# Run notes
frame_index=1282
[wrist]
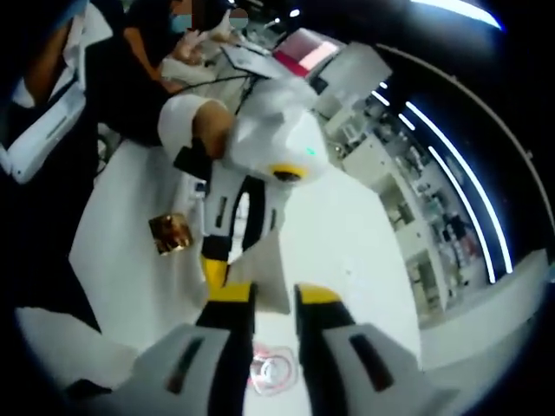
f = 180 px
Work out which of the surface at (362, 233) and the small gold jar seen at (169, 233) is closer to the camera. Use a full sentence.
The surface at (362, 233) and the small gold jar seen at (169, 233) differ in depth, and the closer of them is the small gold jar seen at (169, 233).
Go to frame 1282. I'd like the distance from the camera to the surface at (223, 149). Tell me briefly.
The surface at (223, 149) is at a depth of 6.1 in.
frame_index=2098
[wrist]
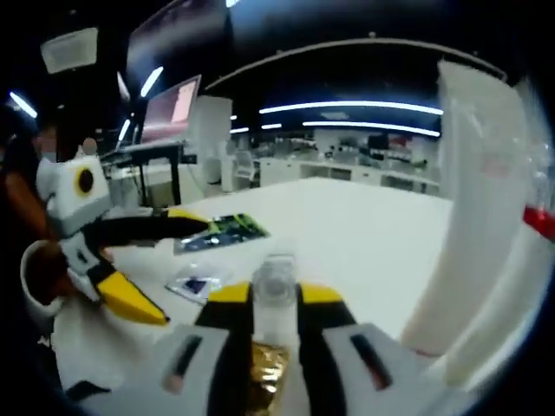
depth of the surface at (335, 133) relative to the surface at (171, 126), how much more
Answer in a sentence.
The depth of the surface at (335, 133) minus the depth of the surface at (171, 126) comes out to 157.0 in.
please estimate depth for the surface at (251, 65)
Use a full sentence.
The surface at (251, 65) has a depth from the camera of 106.1 in.
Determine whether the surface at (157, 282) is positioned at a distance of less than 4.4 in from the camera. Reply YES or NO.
NO
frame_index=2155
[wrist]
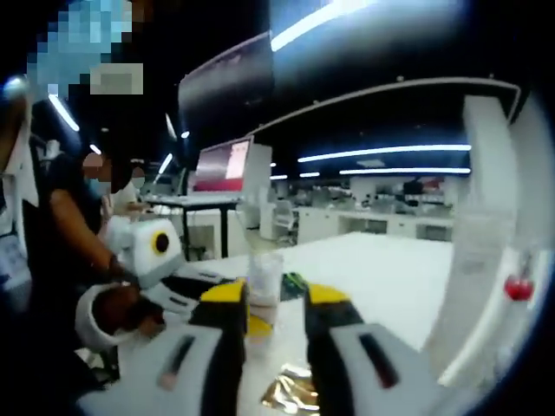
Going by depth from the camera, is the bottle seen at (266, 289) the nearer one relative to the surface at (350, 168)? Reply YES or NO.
YES
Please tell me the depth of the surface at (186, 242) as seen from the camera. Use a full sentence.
The range from the camera to the surface at (186, 242) is 57.7 in.
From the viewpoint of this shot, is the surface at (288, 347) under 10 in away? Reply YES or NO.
YES
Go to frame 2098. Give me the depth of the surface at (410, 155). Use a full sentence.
Along the camera's viewing axis, the surface at (410, 155) is 144.8 in out.
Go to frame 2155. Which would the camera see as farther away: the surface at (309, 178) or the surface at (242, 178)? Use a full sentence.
Between the surface at (242, 178) and the surface at (309, 178), the one that lies farther from the camera is the surface at (309, 178).
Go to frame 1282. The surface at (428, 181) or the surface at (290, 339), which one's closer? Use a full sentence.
Of the two, the surface at (290, 339) and the surface at (428, 181), the one nearest the camera is the surface at (290, 339).
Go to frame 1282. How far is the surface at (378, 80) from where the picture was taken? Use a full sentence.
The camera is separated from the surface at (378, 80) by 129.2 in.
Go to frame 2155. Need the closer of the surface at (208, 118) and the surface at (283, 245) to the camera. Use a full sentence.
Of the surface at (208, 118) and the surface at (283, 245), the lower depth value goes to the surface at (208, 118).
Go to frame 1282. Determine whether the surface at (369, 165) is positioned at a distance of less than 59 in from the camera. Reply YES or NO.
NO
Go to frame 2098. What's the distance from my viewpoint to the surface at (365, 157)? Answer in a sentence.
The distance between the camera and the surface at (365, 157) comes out to 168.8 in.
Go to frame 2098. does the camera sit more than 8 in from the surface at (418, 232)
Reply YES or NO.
YES
